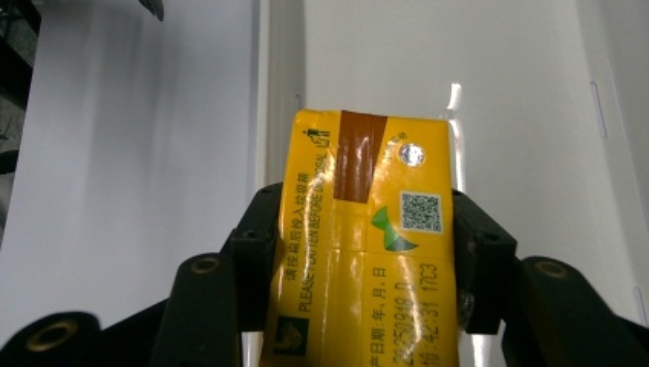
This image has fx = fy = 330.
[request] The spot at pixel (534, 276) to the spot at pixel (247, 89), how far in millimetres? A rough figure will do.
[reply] 193
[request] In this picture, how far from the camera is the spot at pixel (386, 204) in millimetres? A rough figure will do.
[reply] 74
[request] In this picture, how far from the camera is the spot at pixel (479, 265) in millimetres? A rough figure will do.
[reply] 69
